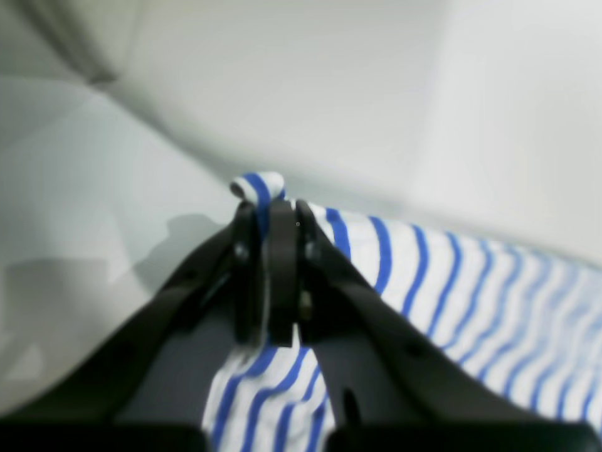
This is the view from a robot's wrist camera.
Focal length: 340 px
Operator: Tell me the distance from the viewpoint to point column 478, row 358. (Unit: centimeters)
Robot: about 18.7 cm
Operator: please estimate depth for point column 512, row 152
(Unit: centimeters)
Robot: about 20.9 cm
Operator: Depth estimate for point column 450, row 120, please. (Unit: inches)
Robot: about 8.1 in
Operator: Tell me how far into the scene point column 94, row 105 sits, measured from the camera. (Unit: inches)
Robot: about 7.1 in
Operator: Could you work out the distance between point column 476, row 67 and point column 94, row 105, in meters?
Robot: about 0.223 m
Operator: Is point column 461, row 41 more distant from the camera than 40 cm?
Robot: nope
